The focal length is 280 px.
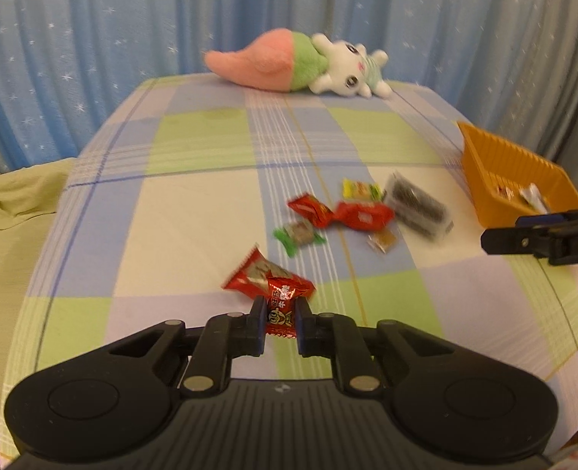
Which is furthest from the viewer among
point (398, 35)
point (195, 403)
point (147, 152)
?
point (398, 35)

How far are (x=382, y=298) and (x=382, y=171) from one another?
0.20m

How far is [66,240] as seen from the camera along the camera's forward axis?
257 mm

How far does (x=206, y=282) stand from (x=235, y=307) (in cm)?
3.7

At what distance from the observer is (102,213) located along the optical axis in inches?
11.33

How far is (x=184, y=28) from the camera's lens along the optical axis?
558 millimetres

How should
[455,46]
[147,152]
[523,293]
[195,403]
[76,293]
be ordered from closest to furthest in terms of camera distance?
[195,403], [76,293], [523,293], [147,152], [455,46]

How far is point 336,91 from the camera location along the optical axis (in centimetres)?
52.1

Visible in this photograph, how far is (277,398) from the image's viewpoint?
0.06 meters

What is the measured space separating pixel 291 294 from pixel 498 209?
0.958 ft

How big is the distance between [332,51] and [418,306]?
0.49 meters

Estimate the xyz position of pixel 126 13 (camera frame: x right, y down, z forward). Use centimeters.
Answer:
(-41.4, -57.3, 47.4)

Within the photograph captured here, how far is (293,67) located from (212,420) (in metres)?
0.53

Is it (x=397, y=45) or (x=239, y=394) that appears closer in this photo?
(x=239, y=394)

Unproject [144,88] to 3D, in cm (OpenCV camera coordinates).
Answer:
(-33.9, -34.4, 54.5)

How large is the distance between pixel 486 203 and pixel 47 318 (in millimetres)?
504

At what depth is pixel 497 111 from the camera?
89.0cm

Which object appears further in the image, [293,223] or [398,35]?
[398,35]

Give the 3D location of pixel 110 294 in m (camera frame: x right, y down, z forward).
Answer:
(-0.165, 0.056, 0.224)

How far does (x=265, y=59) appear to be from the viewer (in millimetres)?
437

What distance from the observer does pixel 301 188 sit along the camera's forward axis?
33.5cm

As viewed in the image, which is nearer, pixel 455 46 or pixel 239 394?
pixel 239 394

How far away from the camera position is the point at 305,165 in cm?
36.5
